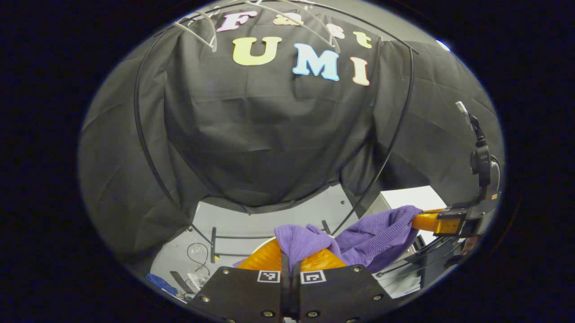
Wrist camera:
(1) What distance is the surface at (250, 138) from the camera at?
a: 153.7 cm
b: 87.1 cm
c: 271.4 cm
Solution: b
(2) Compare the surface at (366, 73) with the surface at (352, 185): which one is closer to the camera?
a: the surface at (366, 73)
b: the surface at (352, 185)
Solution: a
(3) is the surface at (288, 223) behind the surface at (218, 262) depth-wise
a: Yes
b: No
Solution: a
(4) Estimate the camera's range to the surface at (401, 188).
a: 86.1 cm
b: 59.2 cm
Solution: a
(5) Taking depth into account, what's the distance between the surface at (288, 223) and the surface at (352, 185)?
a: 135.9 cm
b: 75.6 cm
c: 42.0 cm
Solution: b
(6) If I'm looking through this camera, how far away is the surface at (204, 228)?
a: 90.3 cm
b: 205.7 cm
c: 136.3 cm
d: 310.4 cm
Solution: a
